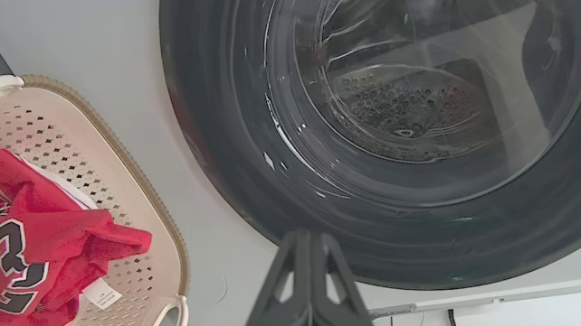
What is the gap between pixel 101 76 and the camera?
0.477 meters

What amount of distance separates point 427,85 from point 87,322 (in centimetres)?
45.0

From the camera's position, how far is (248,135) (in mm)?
439

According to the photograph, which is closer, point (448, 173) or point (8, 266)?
point (8, 266)

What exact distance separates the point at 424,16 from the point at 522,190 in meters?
0.192

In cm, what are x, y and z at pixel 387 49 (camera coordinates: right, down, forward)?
(9.8, -11.3, 45.0)

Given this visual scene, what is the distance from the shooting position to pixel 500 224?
41.8 centimetres

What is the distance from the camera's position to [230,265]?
56.5cm

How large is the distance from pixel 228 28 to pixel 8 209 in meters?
0.250

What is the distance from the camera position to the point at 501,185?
1.382 feet

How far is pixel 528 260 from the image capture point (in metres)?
0.393

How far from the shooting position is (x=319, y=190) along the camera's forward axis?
1.496ft

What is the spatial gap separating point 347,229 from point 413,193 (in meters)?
0.081

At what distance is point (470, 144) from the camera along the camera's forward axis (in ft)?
1.476

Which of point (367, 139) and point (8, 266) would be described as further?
point (367, 139)

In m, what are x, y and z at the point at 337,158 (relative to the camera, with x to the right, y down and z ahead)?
(0.050, -0.003, 0.472)

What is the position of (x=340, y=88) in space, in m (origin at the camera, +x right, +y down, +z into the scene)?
(0.053, -0.076, 0.470)

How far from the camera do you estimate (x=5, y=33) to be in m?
0.481

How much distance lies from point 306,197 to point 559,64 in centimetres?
26.2

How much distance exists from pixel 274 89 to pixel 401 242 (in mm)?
202
